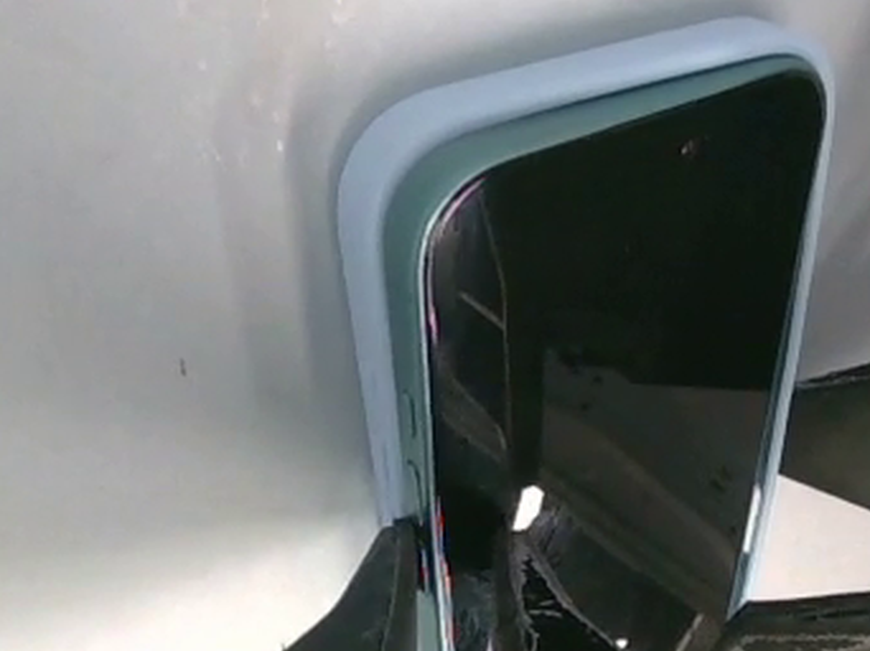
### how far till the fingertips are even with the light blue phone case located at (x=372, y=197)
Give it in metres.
0.016 meters

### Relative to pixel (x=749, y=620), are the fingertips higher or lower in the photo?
higher

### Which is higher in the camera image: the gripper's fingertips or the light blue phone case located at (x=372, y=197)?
the light blue phone case located at (x=372, y=197)

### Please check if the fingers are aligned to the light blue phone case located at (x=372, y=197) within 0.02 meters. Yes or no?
no

